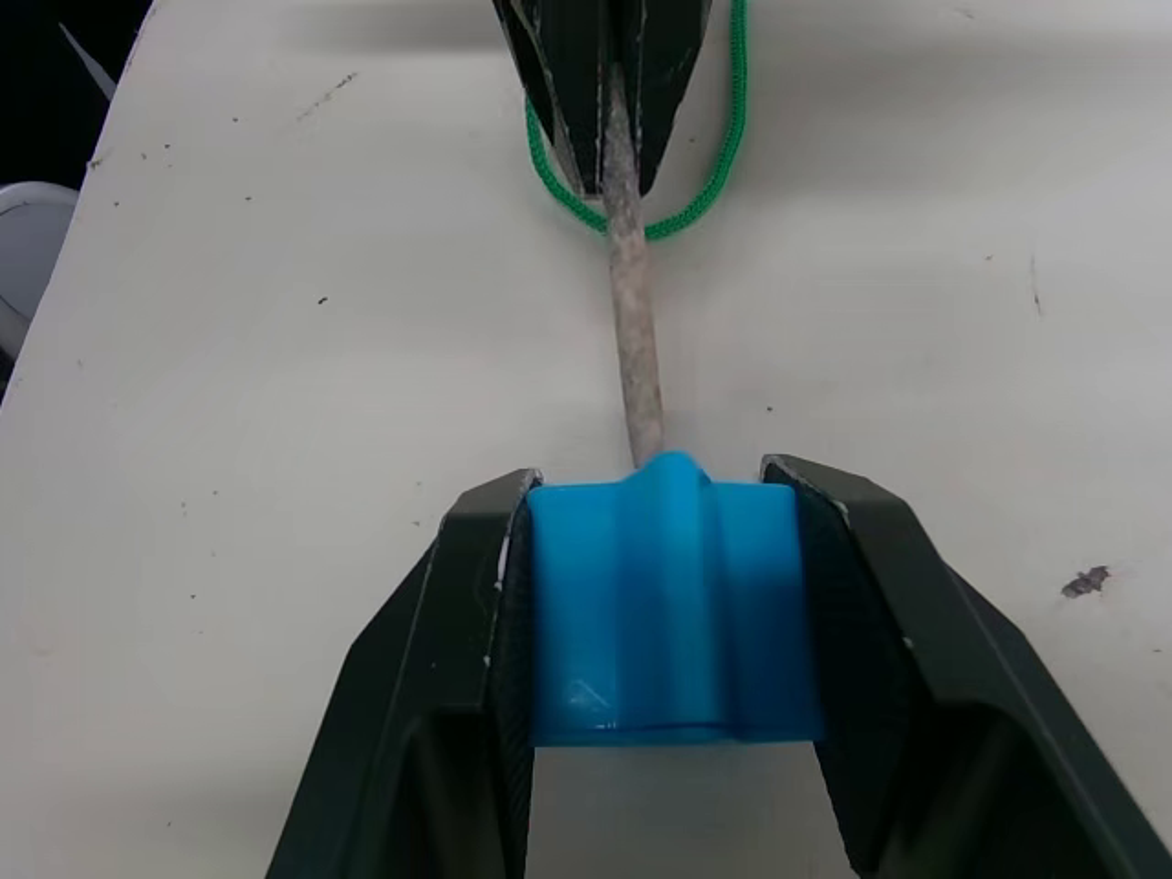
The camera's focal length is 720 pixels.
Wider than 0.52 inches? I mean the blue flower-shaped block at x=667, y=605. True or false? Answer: True.
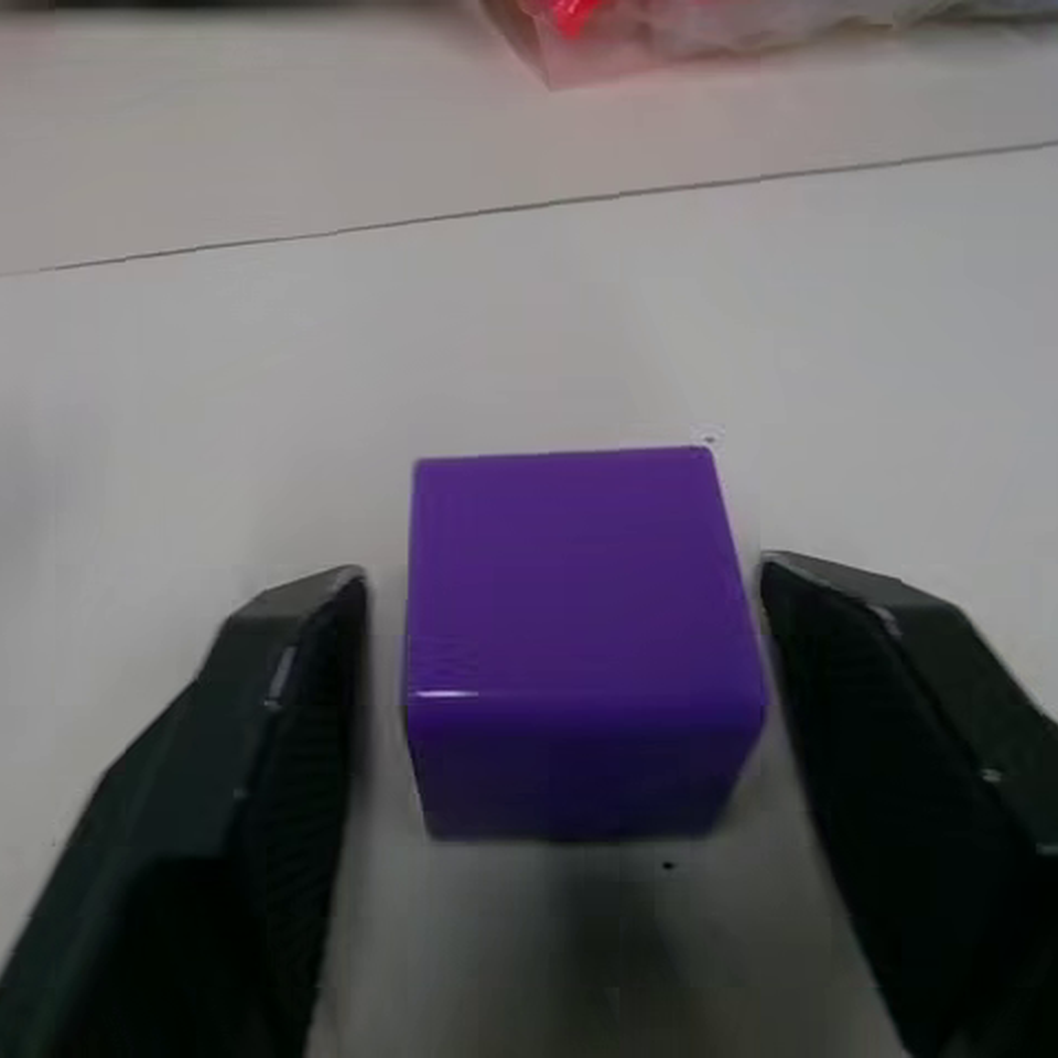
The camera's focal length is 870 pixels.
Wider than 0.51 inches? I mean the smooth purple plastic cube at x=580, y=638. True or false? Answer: True.
